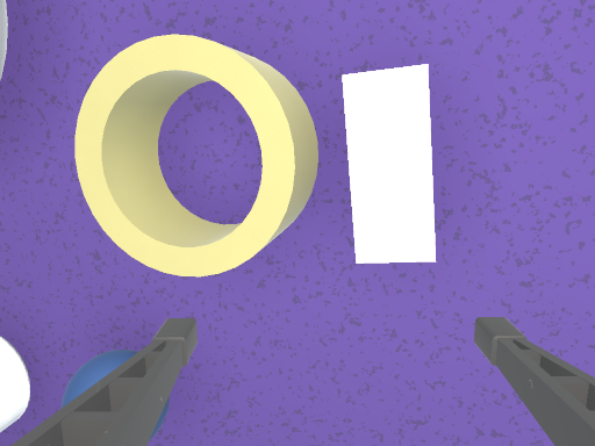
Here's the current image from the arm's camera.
What depth would a depth sensor at the camera report for the block at pixel [391, 164]? Use cm. Roughly is fine. Format: JSON

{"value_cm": 18}

How far is the spot at pixel [313, 112] from where the picture was taken? Use cm. Roughly is fine. Format: JSON

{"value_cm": 23}

Is the gap between the camera and the spot at pixel [296, 113] smaller than 9 centimetres? Format: JSON

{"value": false}

How far back from the lens is the spot at pixel [580, 33]? Use cm. Roughly is fine. Format: JSON

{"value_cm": 19}

